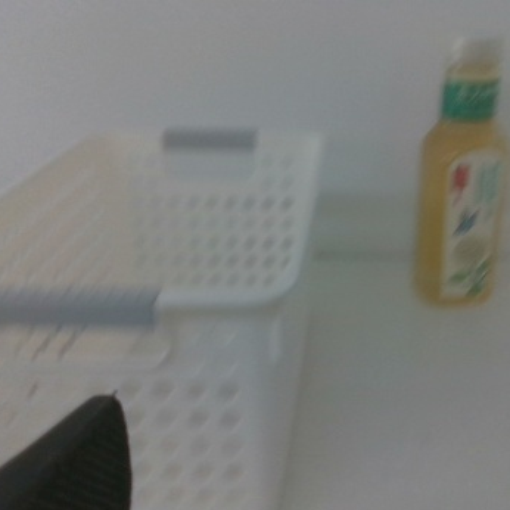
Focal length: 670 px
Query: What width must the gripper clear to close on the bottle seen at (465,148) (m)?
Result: Roughly 0.062 m.
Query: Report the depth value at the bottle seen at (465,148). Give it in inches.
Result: Its depth is about 18.8 in.
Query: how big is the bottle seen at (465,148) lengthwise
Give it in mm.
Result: close to 203 mm
